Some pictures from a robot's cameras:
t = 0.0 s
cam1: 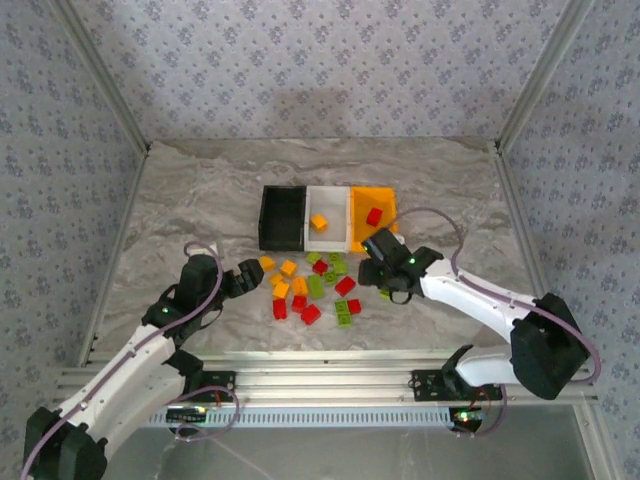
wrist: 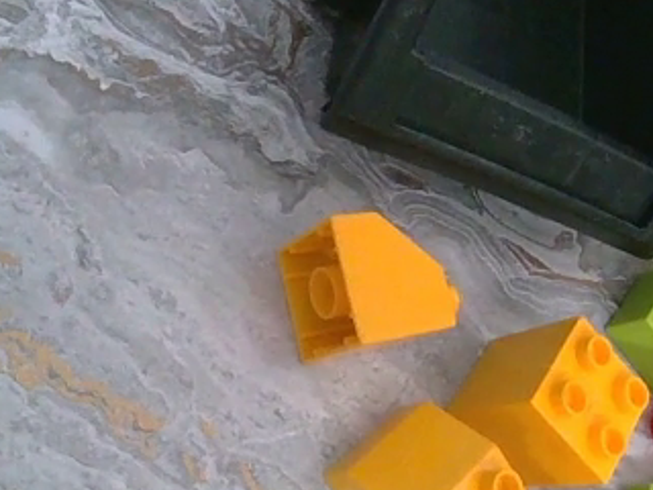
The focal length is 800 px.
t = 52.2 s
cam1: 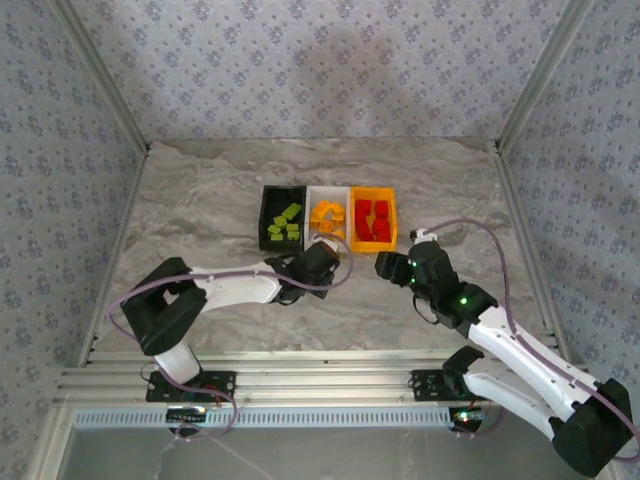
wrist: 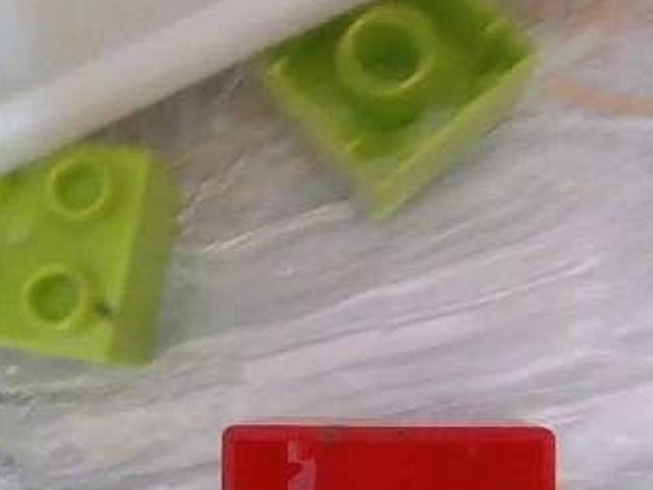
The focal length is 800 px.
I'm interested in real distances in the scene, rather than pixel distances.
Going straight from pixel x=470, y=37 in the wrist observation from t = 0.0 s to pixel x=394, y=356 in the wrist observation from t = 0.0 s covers 11.5 cm.
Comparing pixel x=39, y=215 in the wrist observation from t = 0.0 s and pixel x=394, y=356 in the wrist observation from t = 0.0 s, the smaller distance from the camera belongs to pixel x=39, y=215 in the wrist observation from t = 0.0 s.
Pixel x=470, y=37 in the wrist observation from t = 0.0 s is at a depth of 27.0 cm.
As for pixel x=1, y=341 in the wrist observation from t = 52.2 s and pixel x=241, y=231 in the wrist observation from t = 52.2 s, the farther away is pixel x=241, y=231 in the wrist observation from t = 52.2 s.
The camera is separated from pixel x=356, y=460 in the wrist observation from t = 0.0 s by 19.8 cm.
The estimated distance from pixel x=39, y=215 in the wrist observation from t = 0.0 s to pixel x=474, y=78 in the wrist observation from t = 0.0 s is 11.1 cm.
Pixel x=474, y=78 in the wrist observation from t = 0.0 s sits 20.5 cm from the camera.
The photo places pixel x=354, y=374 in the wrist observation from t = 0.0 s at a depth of 21.6 cm.
